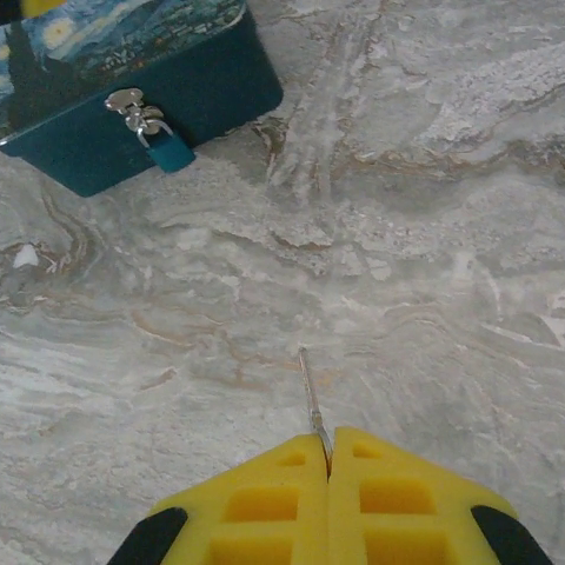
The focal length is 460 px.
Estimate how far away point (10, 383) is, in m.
0.303
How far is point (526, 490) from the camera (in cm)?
21.8
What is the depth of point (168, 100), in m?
0.279
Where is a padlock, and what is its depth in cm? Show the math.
Pixel: (165, 146)
Edges: (141, 124), (184, 166)
Size in pixels = sqrt((184 - 141)^2 + (166 - 124)^2) = 60 px
Actual size: about 4.0 cm
Distance from the camera = focal length * actual size / size in pixels = 460 * 4.0 / 60 = 30.7 cm
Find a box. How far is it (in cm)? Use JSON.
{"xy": [192, 58], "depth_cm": 25.7}
